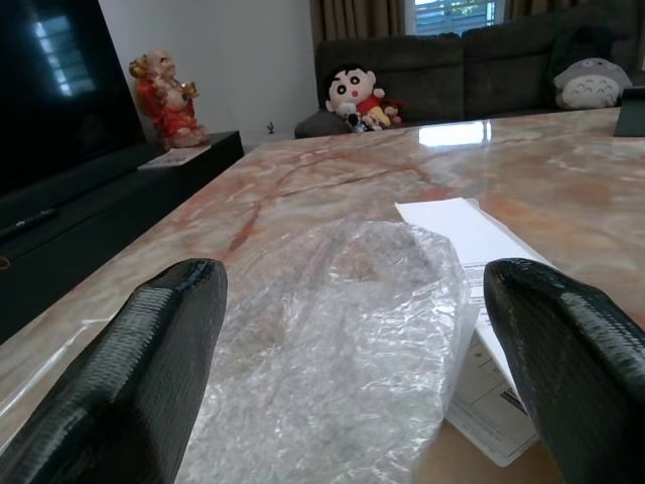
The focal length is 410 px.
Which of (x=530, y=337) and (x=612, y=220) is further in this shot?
(x=612, y=220)

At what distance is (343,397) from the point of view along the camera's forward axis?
166mm

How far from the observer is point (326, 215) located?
491 millimetres

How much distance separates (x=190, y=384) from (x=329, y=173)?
58.1 cm

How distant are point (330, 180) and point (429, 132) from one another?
0.299 metres

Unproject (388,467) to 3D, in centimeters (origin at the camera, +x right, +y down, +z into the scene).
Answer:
(2.5, 8.8, 15.9)

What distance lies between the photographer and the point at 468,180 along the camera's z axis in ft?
1.714

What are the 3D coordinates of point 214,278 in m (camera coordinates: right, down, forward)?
(-0.026, 0.009, 0.095)

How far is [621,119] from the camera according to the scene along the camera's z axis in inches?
24.05

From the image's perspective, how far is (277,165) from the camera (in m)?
0.737

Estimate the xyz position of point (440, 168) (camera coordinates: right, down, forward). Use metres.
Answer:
(0.165, -0.102, 0.581)

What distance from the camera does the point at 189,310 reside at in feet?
0.250

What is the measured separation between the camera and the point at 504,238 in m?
0.289

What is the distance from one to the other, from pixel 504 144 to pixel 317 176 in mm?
299

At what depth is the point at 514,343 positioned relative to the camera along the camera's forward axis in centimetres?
8.7

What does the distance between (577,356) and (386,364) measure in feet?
0.351

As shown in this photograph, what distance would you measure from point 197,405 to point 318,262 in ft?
0.576

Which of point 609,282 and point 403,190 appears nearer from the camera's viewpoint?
point 609,282

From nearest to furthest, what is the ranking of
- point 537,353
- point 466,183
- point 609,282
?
point 537,353, point 609,282, point 466,183

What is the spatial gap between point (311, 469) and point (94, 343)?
119mm

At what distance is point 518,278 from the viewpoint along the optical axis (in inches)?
3.38

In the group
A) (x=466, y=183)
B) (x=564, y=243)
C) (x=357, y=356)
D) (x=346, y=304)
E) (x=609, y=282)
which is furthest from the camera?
(x=466, y=183)

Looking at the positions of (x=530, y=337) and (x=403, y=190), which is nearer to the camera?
(x=530, y=337)
